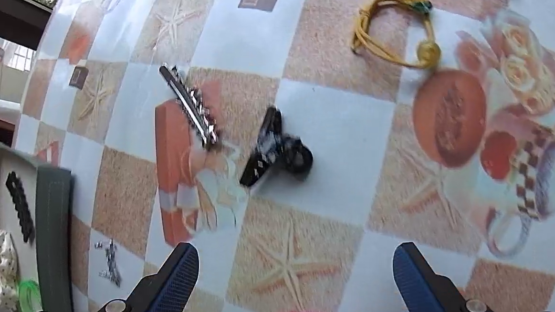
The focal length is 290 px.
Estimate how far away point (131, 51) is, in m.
0.190
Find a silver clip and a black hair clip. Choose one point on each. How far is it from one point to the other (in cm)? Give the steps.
Silver clip: at (189, 97), depth ≈ 16.5 cm
Black hair clip: at (287, 151), depth ≈ 14.1 cm
Difference across the image ≈ 6.9 cm
Depth difference = 16.5 - 14.1 = 2.4 cm
Total distance = sqrt(difference across the image^2 + depth difference^2) = sqrt(6.9^2 + 2.4^2) = 7.3 cm
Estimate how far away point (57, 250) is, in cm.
18.3
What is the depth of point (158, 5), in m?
0.188
